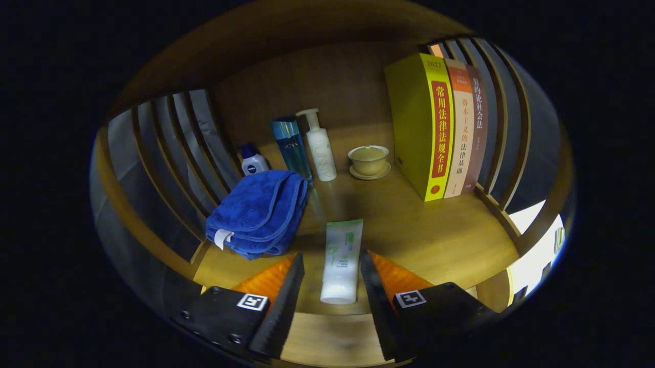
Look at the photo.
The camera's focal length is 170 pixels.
What's the distance from my viewpoint to the small blue-capped bottle at (253, 162) in cm? Round it. Number only. 35
What's the distance from my viewpoint to the wooden countertop at (424, 229) in cm? Round it. Number only. 19
What's the distance from my viewpoint to the tall blue bottle at (291, 145) in cm? Round it. Number only. 32
What's the distance from my viewpoint to the surface at (428, 115) in cm? Round it. Number only. 16
What's the distance from my viewpoint to the saucer at (378, 175) in cm? Round it. Number only. 31
What's the distance from my viewpoint to the white pump bottle at (320, 145) in cm? Round it. Number only. 32
what depth is the surface at (311, 64) at
Give it in cm. Round it. Number only. 24
